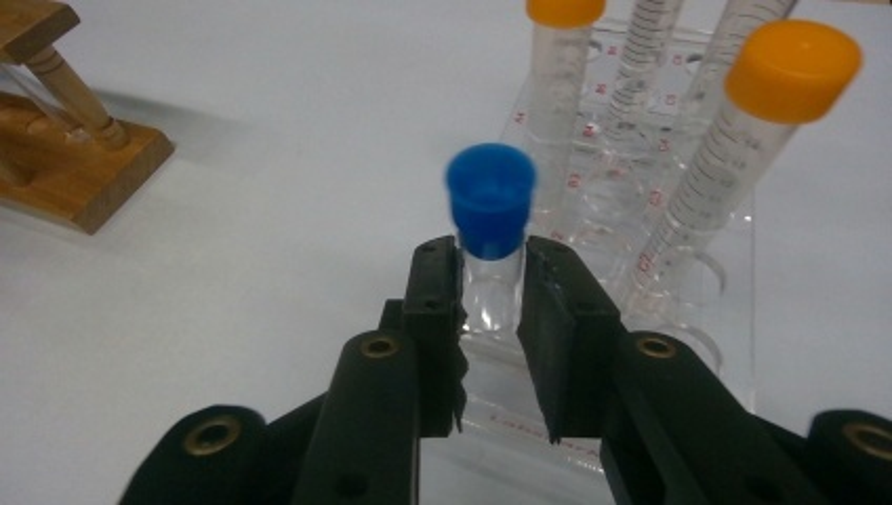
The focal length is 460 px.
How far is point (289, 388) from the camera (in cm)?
18.2
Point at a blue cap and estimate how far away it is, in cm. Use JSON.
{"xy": [491, 173], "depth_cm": 7.7}
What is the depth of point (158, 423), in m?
0.177
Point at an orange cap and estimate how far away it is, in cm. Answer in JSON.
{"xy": [792, 74], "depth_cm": 8.7}
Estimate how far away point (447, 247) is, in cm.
9.8
